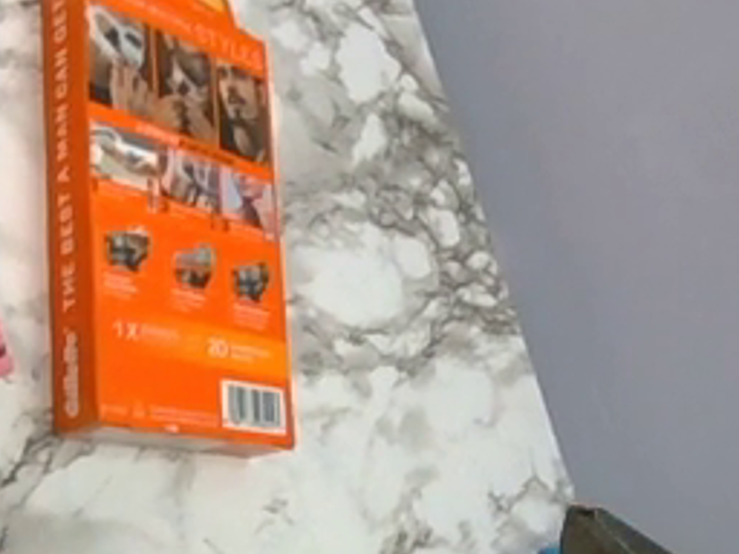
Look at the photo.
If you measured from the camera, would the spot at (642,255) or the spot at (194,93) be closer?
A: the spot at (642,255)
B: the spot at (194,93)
B: the spot at (194,93)
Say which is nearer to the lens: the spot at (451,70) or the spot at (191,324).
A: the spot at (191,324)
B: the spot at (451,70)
A: the spot at (191,324)
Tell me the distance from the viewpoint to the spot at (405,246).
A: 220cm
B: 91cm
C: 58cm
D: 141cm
C: 58cm
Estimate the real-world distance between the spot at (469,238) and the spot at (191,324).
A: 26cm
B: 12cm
A: 26cm
